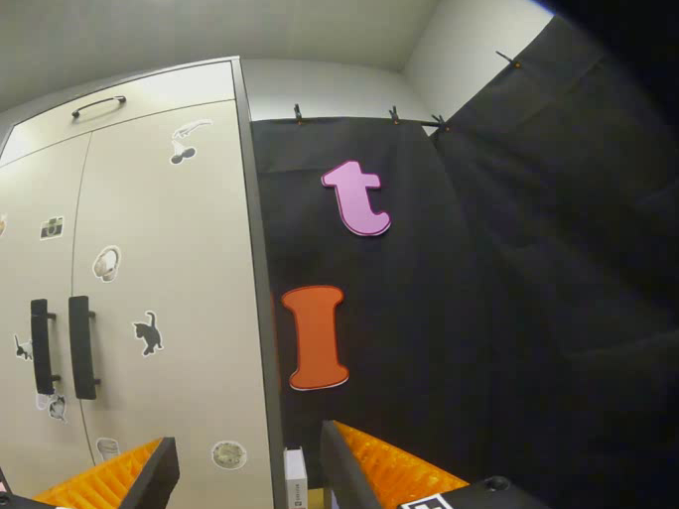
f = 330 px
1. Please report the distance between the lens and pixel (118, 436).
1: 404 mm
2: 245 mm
2
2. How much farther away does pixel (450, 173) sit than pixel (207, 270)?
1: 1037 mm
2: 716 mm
2
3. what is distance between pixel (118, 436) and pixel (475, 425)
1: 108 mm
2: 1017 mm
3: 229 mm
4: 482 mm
2
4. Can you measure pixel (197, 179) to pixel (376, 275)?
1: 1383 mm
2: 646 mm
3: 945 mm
2
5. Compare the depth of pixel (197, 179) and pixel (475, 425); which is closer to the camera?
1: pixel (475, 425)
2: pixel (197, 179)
2
